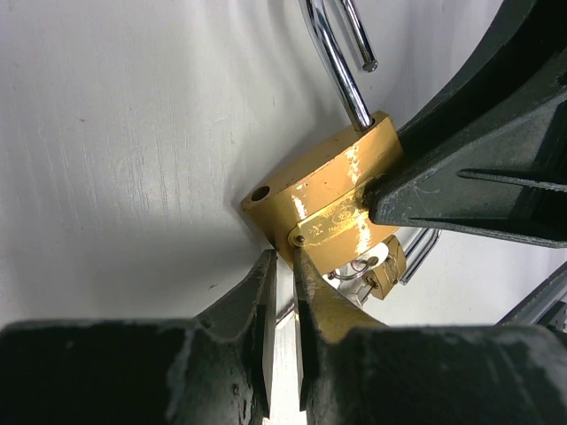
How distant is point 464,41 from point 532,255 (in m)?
0.290

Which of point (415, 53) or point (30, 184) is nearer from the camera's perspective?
point (30, 184)

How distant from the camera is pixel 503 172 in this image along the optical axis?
0.129 m

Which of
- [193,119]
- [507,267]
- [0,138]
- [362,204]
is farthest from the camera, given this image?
[507,267]

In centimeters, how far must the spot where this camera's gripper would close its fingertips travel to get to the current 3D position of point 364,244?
3.7

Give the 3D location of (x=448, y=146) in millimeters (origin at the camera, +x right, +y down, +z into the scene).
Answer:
(59, -24, 127)

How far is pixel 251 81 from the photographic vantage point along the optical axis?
134 millimetres

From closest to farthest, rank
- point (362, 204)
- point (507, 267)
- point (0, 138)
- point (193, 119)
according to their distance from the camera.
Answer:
point (0, 138)
point (193, 119)
point (362, 204)
point (507, 267)

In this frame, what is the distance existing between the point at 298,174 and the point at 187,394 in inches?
4.29

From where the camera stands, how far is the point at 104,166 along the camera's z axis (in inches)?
4.21

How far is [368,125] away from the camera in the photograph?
136mm

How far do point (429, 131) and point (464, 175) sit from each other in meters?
0.031

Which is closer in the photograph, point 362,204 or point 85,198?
point 85,198

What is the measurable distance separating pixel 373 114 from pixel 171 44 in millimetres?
80

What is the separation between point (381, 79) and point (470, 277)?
0.202 meters

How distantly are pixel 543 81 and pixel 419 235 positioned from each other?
4.96 inches

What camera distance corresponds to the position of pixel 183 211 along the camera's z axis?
125 millimetres

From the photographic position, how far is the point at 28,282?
0.099 metres

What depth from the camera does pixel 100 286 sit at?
11.2cm

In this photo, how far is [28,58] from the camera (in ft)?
0.299

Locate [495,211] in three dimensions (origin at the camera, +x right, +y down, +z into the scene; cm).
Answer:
(8.4, 0.0, 13.9)

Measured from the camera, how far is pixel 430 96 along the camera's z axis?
0.699ft

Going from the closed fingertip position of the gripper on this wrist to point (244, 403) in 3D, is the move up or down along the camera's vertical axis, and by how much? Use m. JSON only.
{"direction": "down", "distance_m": 0.017}

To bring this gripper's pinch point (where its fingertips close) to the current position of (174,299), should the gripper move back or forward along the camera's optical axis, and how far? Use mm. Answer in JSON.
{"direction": "back", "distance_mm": 20}

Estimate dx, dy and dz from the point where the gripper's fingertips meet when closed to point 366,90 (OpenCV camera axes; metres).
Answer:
(0.042, -0.081, 0.026)

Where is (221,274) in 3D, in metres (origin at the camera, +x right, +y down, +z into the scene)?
(-0.027, 0.025, 0.139)

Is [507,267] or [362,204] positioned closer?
[362,204]
